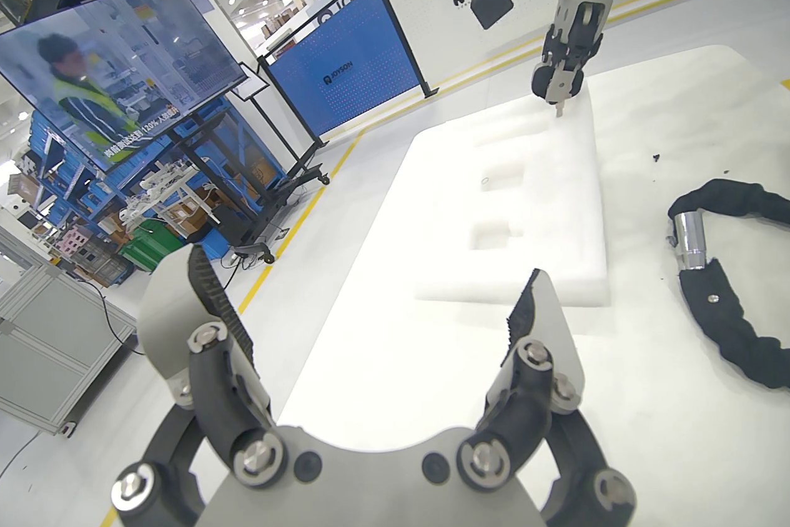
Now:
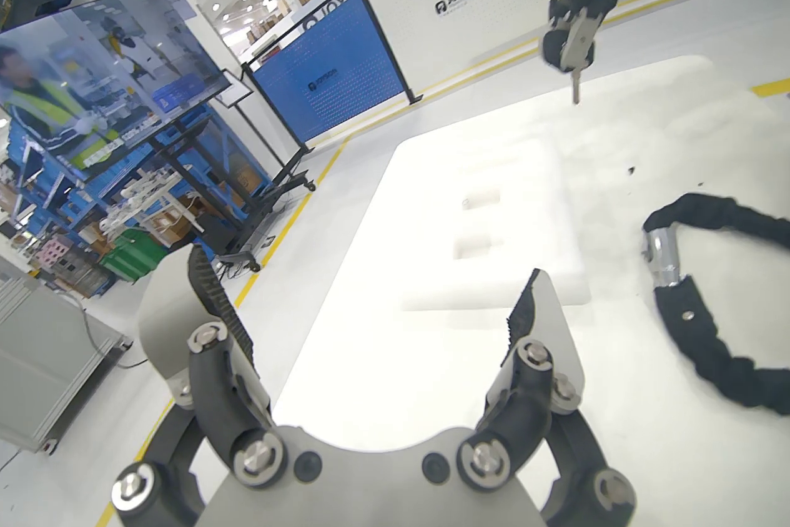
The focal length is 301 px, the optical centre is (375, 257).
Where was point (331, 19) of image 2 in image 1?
[347, 12]
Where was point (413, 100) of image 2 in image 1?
[428, 93]
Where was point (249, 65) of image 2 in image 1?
[265, 58]
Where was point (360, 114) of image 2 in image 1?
[375, 107]
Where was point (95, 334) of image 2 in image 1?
[113, 322]
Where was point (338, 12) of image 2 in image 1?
[354, 5]
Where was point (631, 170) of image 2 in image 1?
[656, 157]
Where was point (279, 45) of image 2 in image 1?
[294, 39]
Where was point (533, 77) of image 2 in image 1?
hidden
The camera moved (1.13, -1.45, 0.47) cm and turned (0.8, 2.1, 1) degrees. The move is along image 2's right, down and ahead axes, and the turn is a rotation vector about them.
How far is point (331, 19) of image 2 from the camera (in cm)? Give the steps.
Same point in image 1: (347, 12)
Lens distortion: too large to triangulate
Depth by eye ≈ 275.9 cm
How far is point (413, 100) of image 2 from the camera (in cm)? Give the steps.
Same point in image 1: (428, 93)
Lens distortion: small
Without the rotation = (428, 93) rotated by (-0.8, -2.1, -1) degrees = (414, 99)
Shift in x = 414 - 413 = 1 px, too small to triangulate
Depth by eye ≈ 313.7 cm
